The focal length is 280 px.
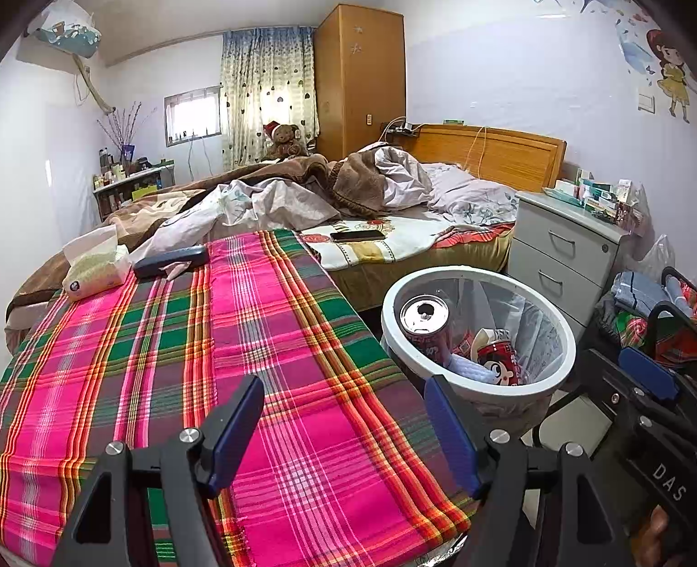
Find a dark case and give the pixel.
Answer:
[170, 261]

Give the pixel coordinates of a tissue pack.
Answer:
[94,270]

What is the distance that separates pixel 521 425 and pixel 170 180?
9.237ft

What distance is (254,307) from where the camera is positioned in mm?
319

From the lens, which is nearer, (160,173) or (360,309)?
(360,309)

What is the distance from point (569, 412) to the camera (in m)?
0.651

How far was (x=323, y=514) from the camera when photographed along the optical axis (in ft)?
0.403

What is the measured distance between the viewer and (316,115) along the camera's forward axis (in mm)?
2328

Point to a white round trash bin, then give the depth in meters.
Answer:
[554,320], 0.287 meters

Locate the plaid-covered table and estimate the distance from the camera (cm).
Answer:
(165, 356), 24.0 cm

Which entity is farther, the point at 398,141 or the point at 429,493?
the point at 398,141

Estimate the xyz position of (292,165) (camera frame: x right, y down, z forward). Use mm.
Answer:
(-205, -441, 966)

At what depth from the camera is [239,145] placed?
7.405 ft

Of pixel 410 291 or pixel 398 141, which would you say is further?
pixel 398 141

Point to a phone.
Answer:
[357,235]

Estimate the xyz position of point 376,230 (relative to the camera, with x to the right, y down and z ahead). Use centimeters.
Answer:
(8.7, -16.6, 87.4)

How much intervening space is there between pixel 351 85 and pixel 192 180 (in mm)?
1686

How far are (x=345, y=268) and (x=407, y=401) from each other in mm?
524

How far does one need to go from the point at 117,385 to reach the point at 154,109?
2.873 m

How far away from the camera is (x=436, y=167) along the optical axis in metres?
1.382

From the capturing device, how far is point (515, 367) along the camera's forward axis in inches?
10.82

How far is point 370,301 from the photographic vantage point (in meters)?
0.769

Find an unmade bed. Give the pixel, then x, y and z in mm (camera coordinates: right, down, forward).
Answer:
(347,205), at (-3, -282, 992)
